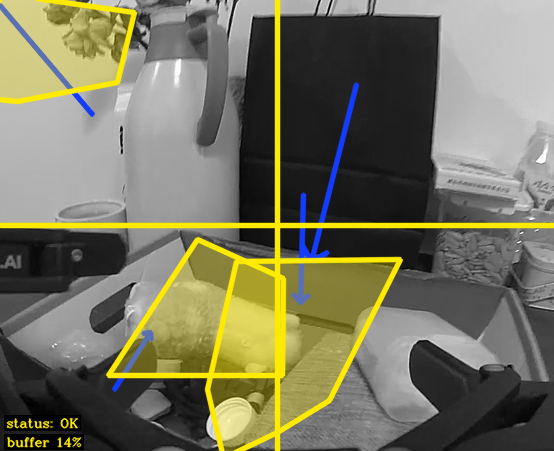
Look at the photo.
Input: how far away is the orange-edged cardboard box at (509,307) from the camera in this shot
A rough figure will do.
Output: Around 11 in.
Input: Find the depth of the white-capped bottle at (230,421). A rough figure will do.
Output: Around 8 in.
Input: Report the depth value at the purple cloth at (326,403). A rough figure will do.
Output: Around 8 in.
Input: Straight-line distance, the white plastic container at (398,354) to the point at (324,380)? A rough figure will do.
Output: Around 2 in.
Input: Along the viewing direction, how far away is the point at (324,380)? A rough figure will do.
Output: Around 9 in.
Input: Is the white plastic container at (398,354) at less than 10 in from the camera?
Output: Yes.
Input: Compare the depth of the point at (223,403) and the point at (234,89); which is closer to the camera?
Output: The point at (223,403).
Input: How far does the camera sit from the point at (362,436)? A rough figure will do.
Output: Around 7 in.
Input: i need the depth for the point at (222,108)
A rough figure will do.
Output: Around 15 in.
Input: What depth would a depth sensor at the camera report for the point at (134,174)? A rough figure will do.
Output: Around 17 in.
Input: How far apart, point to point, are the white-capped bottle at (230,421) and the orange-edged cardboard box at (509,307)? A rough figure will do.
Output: Around 9 in.
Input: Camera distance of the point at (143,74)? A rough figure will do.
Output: Around 16 in.
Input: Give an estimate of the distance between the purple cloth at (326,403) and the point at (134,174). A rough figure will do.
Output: Around 13 in.
